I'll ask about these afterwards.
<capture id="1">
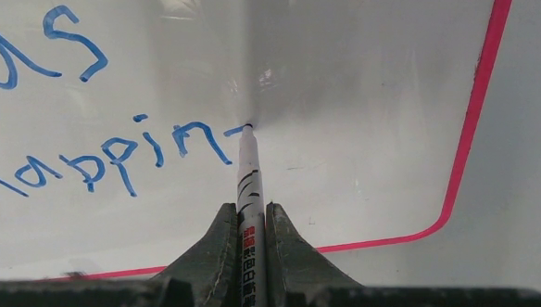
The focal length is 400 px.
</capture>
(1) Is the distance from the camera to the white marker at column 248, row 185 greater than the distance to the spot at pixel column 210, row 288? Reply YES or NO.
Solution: YES
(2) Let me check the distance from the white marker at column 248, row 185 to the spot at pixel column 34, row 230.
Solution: 17.2 cm
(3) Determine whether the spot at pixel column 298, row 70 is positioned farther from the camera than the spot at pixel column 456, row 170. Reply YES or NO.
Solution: NO
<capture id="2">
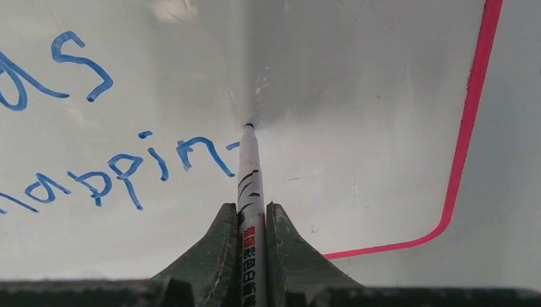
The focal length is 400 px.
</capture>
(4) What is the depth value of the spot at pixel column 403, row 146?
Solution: 20.2 cm
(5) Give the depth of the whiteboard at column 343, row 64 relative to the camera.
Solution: 16.7 cm
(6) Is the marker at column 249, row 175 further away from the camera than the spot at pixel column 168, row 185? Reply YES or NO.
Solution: NO
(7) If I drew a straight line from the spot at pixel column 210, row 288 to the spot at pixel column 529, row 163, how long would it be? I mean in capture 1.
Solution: 28.3 cm
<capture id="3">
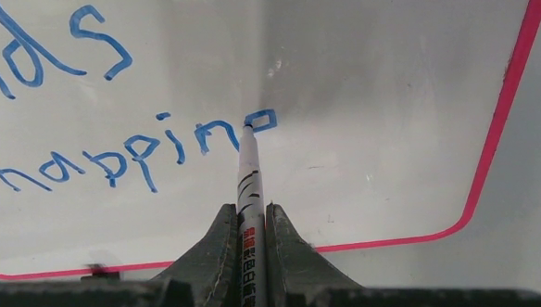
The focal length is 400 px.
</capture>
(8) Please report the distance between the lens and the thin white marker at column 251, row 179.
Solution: 14.7 cm
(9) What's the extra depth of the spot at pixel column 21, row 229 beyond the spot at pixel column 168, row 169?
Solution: 4.1 cm
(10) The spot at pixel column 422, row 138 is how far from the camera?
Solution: 19.4 cm
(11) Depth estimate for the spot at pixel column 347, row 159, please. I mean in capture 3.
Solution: 20.5 cm
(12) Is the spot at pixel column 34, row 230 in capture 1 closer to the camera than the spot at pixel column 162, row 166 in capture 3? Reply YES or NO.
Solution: NO
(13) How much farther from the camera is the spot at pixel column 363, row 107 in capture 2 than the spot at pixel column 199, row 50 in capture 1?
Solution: 2.5 cm
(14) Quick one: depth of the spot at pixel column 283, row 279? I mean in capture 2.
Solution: 7.7 cm
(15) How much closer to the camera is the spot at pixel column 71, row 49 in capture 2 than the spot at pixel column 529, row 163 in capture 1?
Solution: 12.6 cm
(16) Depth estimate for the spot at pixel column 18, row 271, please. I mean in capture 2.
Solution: 26.6 cm
